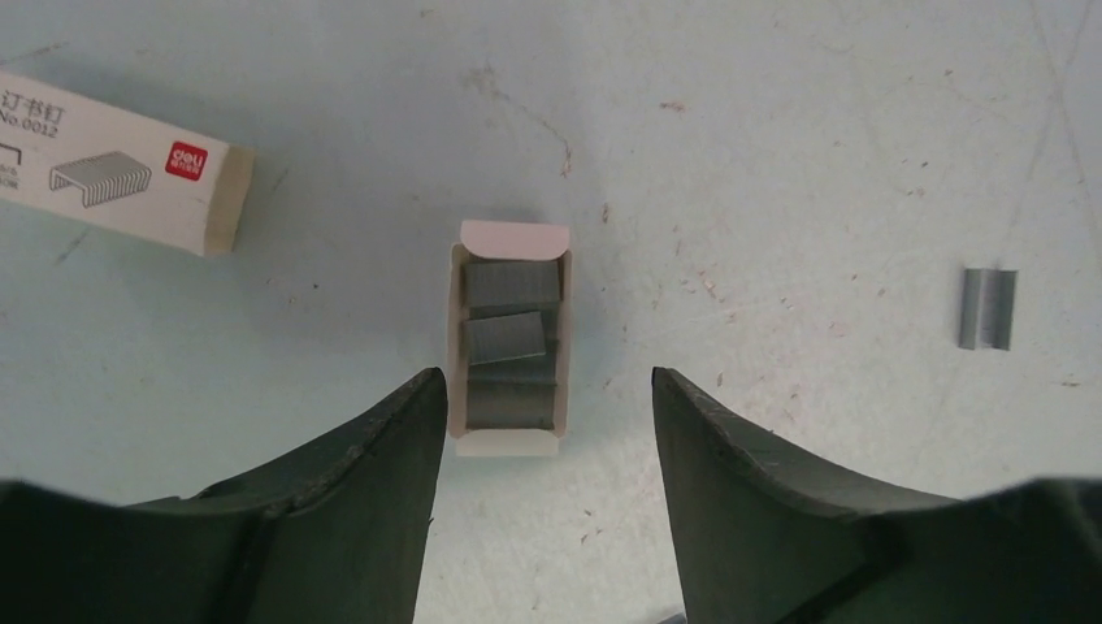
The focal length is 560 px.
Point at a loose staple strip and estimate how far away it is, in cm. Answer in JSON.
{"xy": [989, 311], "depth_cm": 18.1}
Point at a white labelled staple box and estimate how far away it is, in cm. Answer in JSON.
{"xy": [124, 168], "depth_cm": 13.5}
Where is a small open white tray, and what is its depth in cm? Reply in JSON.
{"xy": [513, 241], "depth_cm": 15.1}
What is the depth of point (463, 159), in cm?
16.1
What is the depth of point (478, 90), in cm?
16.0
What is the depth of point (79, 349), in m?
0.156
